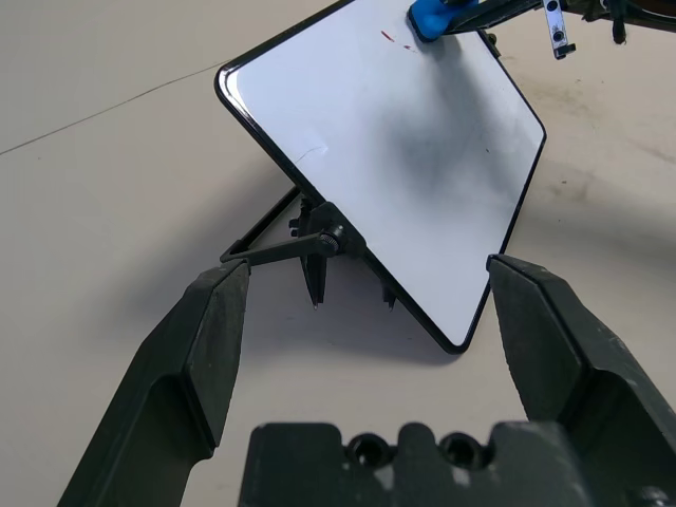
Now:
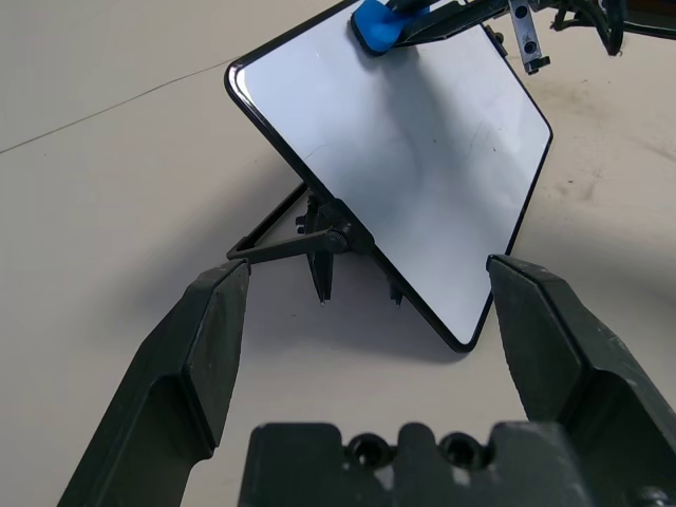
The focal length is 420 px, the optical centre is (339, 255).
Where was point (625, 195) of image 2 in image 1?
[619, 196]
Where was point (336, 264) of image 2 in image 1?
[329, 267]
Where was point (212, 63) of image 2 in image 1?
[207, 65]
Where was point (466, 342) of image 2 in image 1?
[459, 344]
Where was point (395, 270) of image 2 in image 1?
[387, 273]
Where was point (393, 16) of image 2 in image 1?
moved
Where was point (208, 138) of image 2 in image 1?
[202, 141]
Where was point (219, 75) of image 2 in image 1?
[211, 78]
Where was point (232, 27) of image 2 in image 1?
[227, 29]
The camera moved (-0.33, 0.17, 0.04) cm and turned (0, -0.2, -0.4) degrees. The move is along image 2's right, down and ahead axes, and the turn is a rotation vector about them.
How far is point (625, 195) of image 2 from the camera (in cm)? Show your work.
Match in image 1: (619, 196)
Lens distortion: small
Without the rotation = (619, 196) rotated by (0, 0.2, 0.4) degrees = (622, 198)
Disparity in x = 622 - 625 = -3 px, too small to triangulate
Estimated depth: about 35.5 cm
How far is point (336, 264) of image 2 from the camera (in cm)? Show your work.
Match in image 1: (329, 267)
Lens distortion: small
Without the rotation = (329, 267) rotated by (0, 0.2, 0.4) degrees = (330, 267)
Disparity in x = 330 - 336 = -6 px, too small to triangulate
Estimated depth: about 28.4 cm
